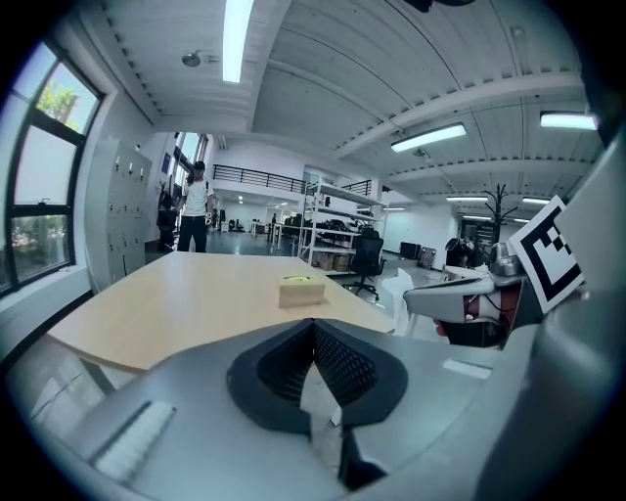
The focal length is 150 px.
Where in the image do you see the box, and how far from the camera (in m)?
(301,291), 0.470 m

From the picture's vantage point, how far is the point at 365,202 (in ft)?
10.98

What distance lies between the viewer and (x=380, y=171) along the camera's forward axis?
3552mm

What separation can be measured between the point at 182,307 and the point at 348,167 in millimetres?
3883

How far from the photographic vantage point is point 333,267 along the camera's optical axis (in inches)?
116.60

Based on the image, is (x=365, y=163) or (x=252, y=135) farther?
(x=365, y=163)

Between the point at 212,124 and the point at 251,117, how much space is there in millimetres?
770

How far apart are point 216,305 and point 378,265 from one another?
248.0 centimetres

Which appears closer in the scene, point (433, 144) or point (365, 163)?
point (433, 144)

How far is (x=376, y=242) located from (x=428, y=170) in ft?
7.87

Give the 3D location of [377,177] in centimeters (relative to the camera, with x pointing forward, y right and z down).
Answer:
(355.4, 171.1, -190.5)

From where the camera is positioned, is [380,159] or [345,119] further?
[380,159]

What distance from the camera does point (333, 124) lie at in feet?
6.78

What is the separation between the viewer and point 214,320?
32.7 cm

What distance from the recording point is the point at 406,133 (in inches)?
71.30

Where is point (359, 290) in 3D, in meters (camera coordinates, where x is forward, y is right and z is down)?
(2.334, 0.767, 0.687)

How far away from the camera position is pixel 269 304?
0.46 metres

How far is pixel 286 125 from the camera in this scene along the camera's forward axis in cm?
217.7
